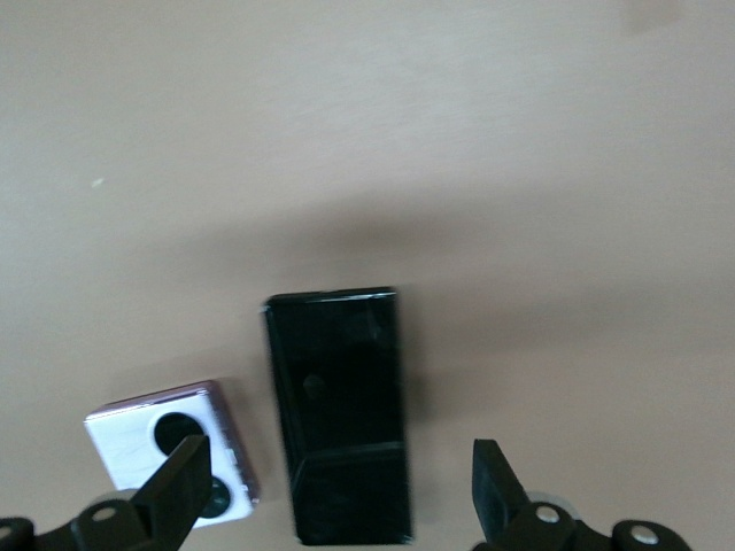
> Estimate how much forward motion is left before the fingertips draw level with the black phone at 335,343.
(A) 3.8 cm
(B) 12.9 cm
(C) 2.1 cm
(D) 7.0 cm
(D)
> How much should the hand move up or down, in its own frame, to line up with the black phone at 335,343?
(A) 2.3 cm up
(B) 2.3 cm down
(A)
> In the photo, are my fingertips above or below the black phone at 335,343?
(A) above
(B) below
(B)
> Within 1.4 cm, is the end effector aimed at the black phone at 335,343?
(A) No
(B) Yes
(A)
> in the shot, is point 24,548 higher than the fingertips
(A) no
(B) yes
(A)
